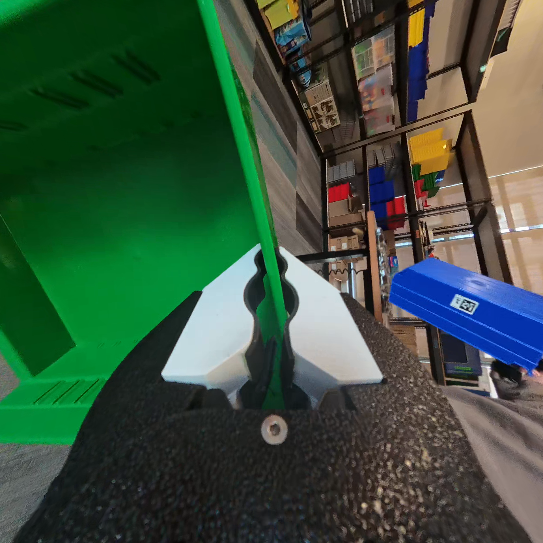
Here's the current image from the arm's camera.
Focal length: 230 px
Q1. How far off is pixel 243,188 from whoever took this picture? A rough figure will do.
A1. 18 cm

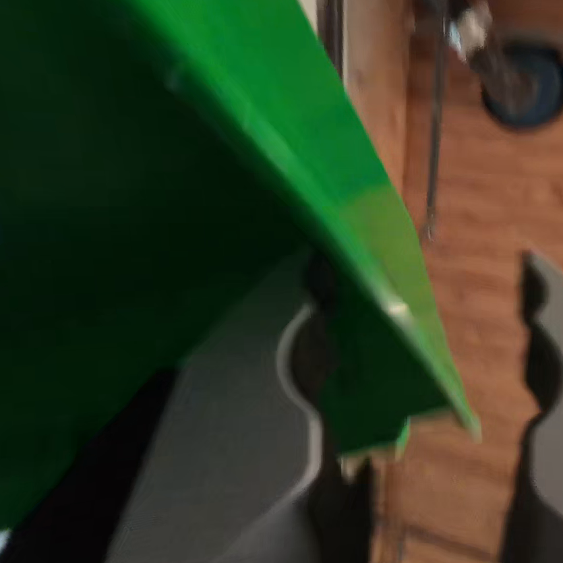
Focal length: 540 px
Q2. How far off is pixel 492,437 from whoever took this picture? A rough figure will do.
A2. 260 cm

